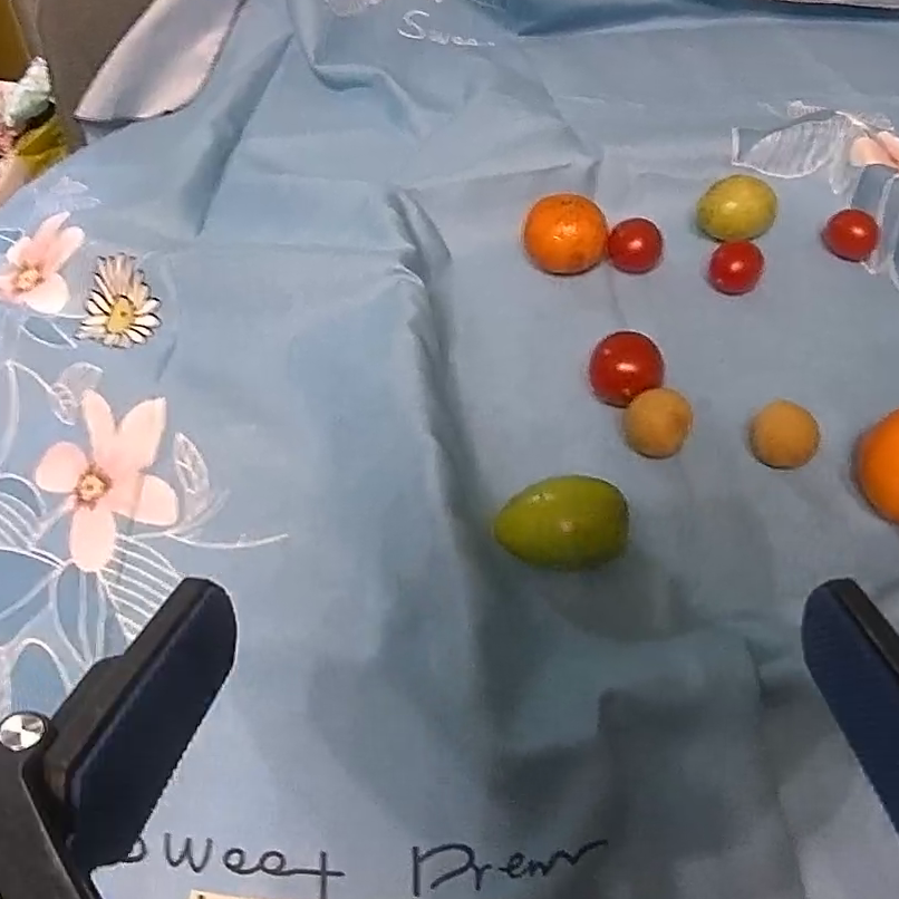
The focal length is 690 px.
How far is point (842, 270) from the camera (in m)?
0.331
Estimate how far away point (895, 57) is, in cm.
50.7
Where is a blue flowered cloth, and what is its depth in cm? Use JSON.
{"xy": [491, 832], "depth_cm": 16.8}
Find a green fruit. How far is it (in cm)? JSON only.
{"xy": [566, 520], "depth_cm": 21.8}
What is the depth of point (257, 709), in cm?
19.8
